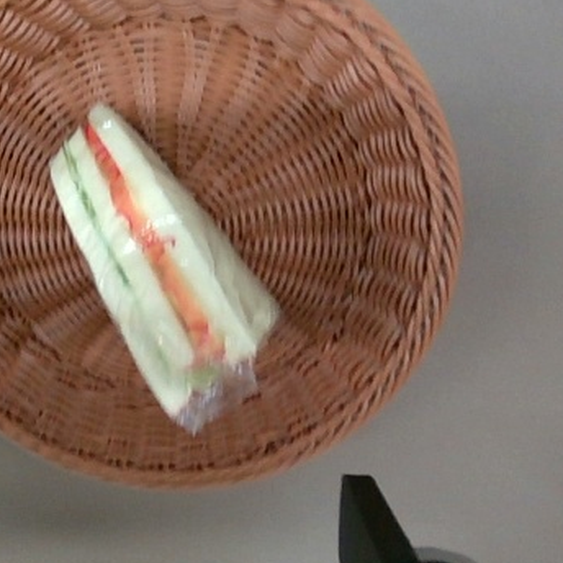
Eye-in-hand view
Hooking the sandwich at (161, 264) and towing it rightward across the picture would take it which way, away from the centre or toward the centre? toward the centre
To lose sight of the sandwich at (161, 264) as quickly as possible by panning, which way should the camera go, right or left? right
